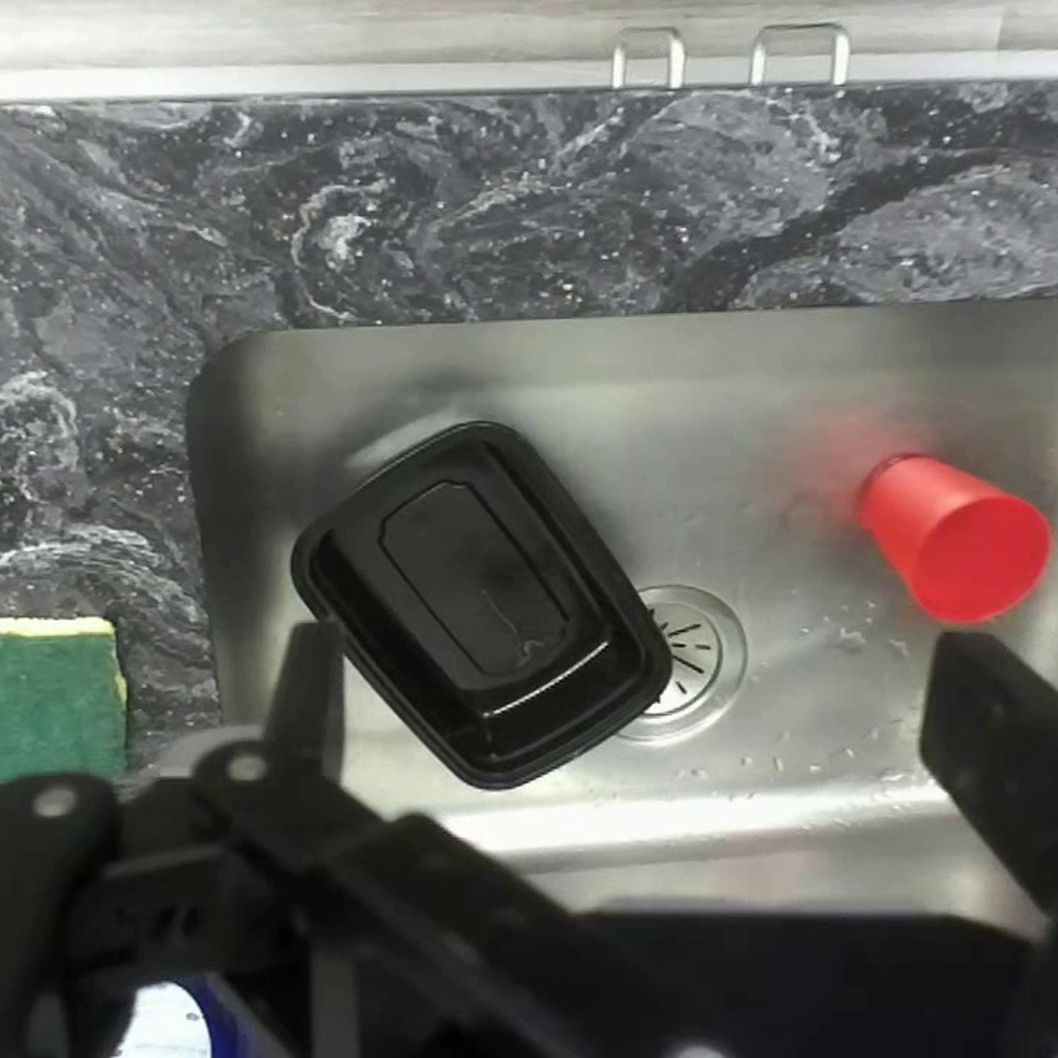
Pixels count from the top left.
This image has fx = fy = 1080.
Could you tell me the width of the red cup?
About 2.9 inches.
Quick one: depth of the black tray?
About 25.3 inches.
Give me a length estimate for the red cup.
About 4.2 inches.
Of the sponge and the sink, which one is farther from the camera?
The sink.
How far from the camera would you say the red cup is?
About 22.0 inches.
